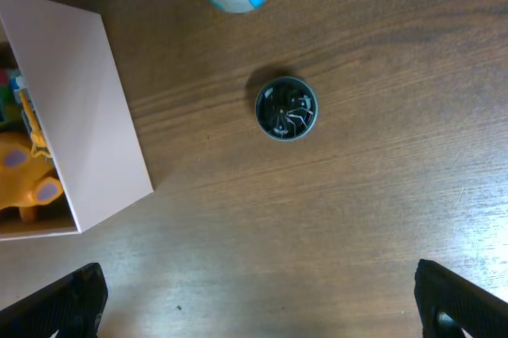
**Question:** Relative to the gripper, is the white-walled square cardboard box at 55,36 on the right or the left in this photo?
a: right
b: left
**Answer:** b

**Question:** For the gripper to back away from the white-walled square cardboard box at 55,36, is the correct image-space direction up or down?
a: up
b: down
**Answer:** b

